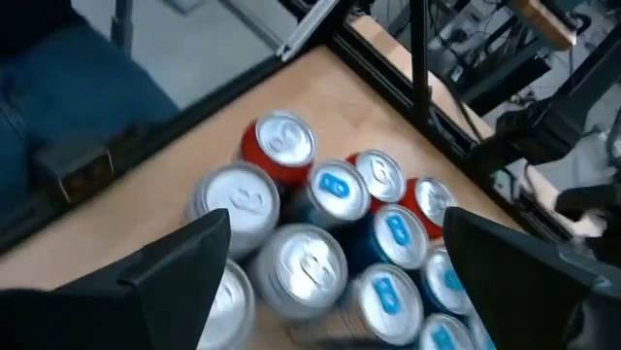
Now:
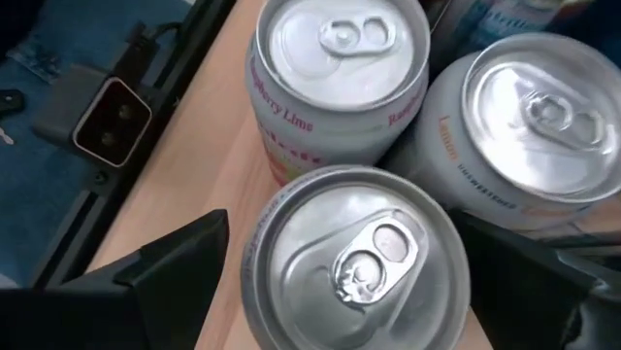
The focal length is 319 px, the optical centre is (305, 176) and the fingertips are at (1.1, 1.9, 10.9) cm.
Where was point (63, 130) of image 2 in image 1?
[56, 171]
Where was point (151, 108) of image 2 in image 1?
[111, 170]
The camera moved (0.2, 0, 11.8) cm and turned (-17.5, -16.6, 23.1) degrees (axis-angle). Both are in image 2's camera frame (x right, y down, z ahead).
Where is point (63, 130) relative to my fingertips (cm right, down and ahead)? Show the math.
Same point in image 1: (56, 171)
Lens distortion: small
With the camera's turn undone = (56, 171) rotated by (17.5, 16.6, -23.1) degrees = (174, 150)
Shift in x = 174 - 63 = 111 px
Pixels from centre = 174 - 305 = -131 px
Depth = (focal length * move right - pixels from centre * move ahead) / shift = (319 * 0.2 - (-131) * 11.8) / 111 = (63.8 - (-1545.8)) / 111 = 1609.6 / 111 = 14.5 cm
Right of the camera = (x - centre x) * depth / focal length = (63 - 305) * 14.5 / 319 = -11.0 cm
Down from the camera = (y - centre y) * depth / focal length = (130 - 176) * 14.5 / 319 = -2.1 cm
Offset = (right, down, depth) - fingertips = (-11.0, -2.1, 14.5) - (1.1, 1.9, 10.9) = (-12.1, -4.0, 3.6) cm
If I closed now, would that point be between the fingertips? no
